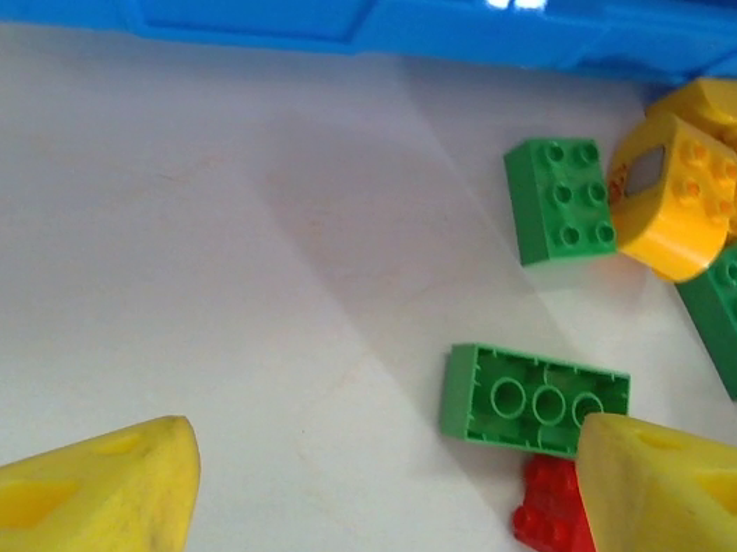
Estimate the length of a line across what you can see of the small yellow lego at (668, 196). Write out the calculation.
True size: about 5.2 cm
Edges: (612, 164), (728, 230)
Apparent size = sqrt((728 - 612)^2 + (230 - 164)^2) = 133 px
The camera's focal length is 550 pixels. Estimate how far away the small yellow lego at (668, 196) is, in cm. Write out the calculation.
Distance from the camera = focal length * true size / apparent size = 550 * 5.2 / 133 = 21.5 cm
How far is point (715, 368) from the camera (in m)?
0.239
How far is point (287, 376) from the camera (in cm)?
18.4
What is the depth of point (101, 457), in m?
0.076
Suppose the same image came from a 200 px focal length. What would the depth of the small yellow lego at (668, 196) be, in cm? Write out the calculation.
Distance from the camera = focal length * true size / apparent size = 200 * 5.2 / 133 = 7.8 cm
